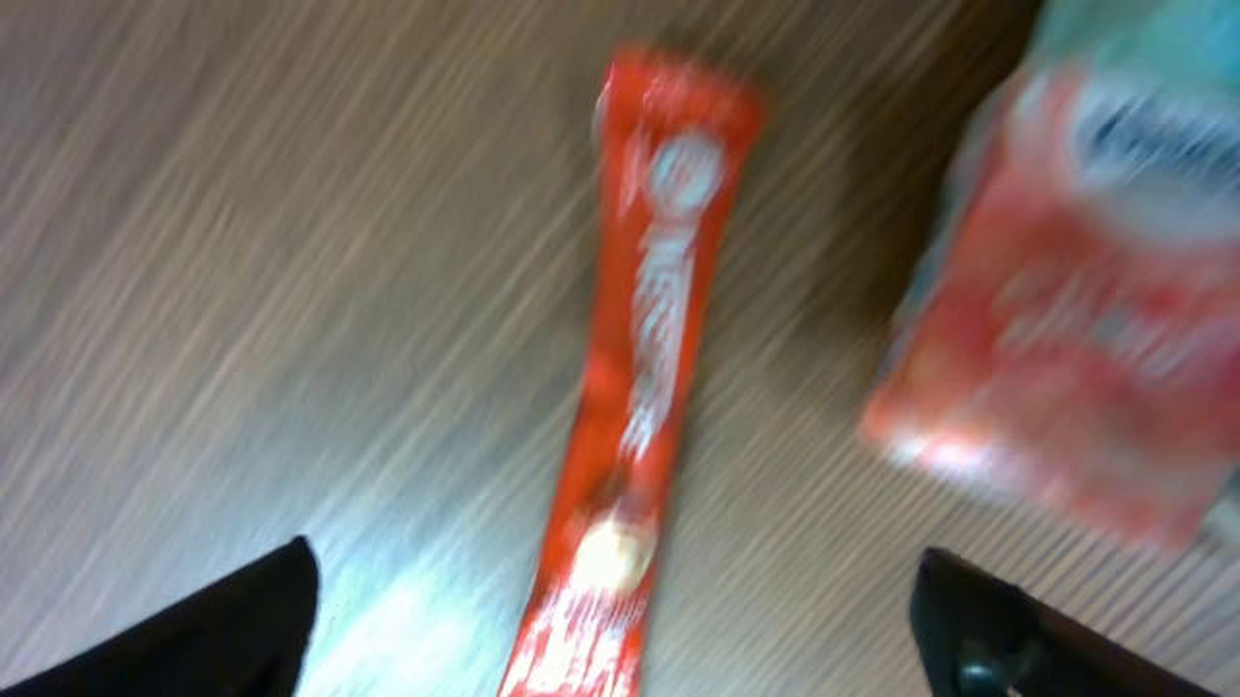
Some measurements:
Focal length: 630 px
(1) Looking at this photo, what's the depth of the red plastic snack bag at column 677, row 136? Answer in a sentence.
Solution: In camera coordinates, the red plastic snack bag at column 677, row 136 has a depth of 130 mm.
